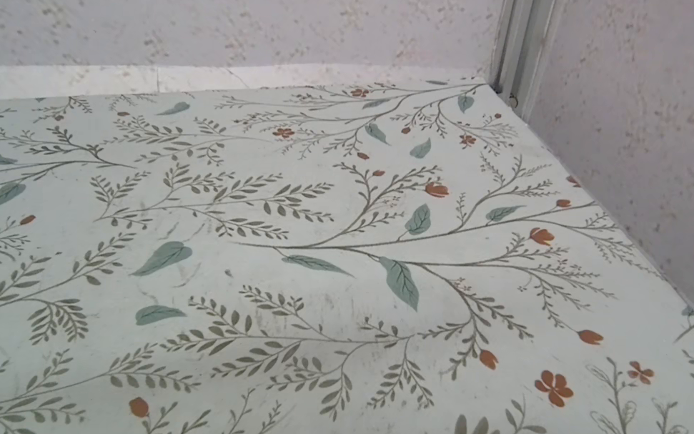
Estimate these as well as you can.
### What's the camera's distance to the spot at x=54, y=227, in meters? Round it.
0.29 m

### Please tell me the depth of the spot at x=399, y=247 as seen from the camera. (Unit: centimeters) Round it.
28 cm

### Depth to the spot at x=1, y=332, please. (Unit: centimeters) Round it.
23 cm

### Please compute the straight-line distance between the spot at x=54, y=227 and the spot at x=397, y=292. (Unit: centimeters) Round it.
20 cm

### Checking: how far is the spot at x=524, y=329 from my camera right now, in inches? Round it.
9 in

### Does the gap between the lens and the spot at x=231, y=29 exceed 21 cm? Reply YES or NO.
YES

